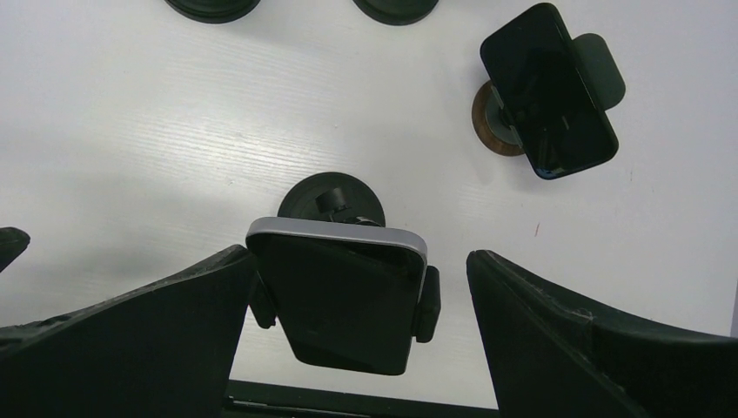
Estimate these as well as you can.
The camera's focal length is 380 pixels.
If the robot was trying to centre the phone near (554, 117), did its aim overshoot to the left? -> yes
If the gripper slid straight sideways into the phone, which side of the phone, as the camera sees it, would not take the hit, right or left? -> right
